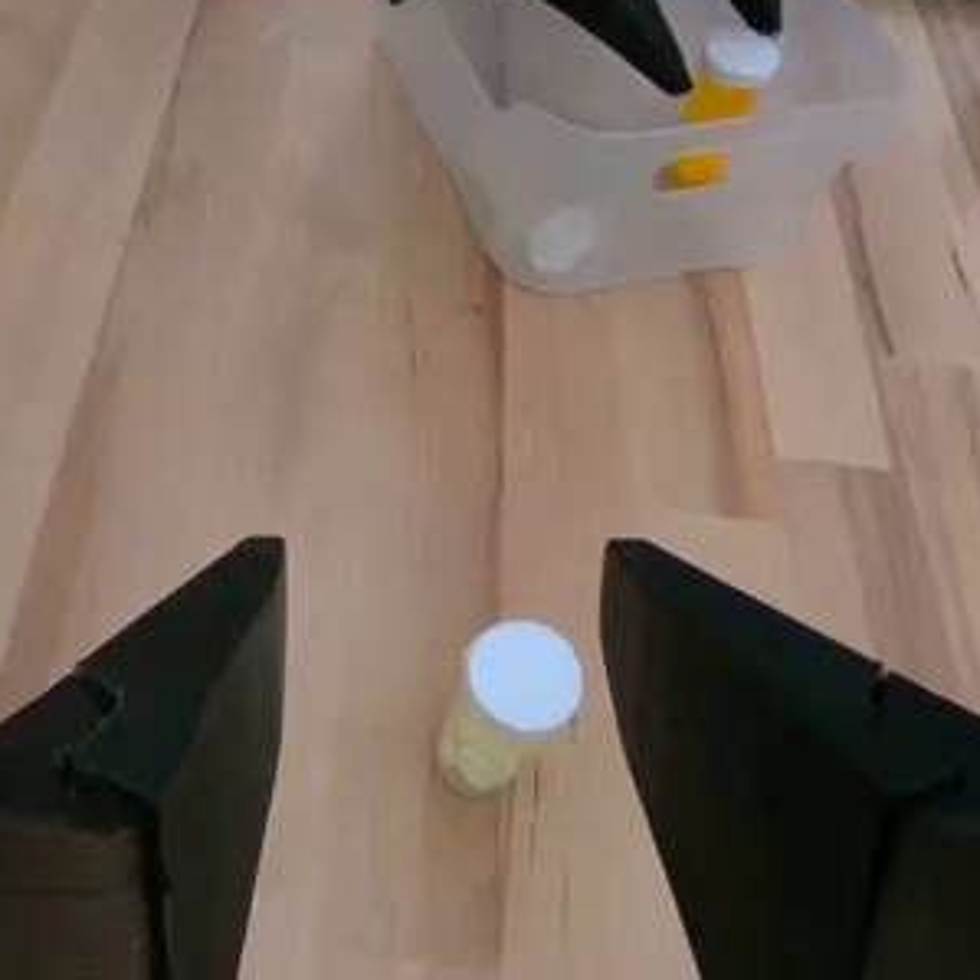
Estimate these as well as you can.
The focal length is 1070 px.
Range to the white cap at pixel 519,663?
Somewhere near 24 centimetres.

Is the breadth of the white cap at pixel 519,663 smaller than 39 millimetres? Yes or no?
yes

